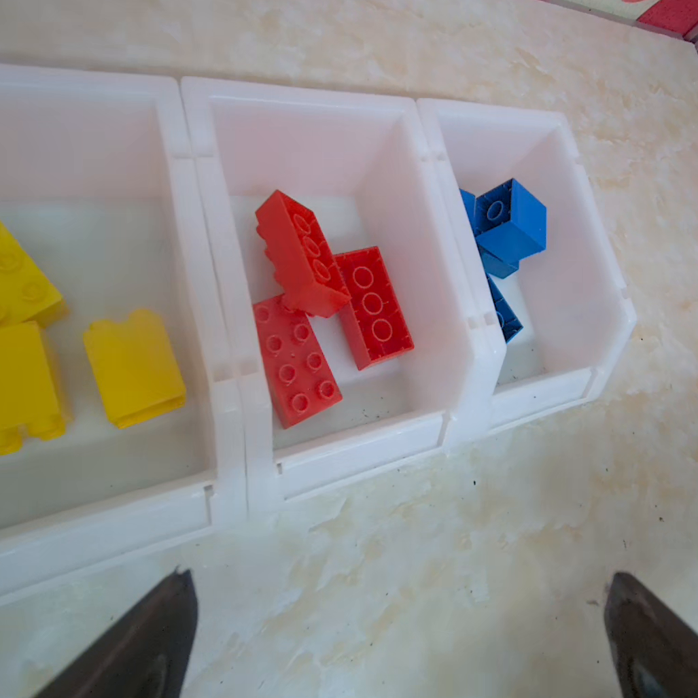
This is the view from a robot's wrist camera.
To line up with the gripper, the yellow brick at 130,352 should be shifted sideways, as seen in the image, to the right.
Horizontal direction the blue brick at 511,213 must be moved in the image to align with the gripper: left.
The vertical direction in the picture that takes the blue brick at 511,213 to the yellow brick at 130,352 is down.
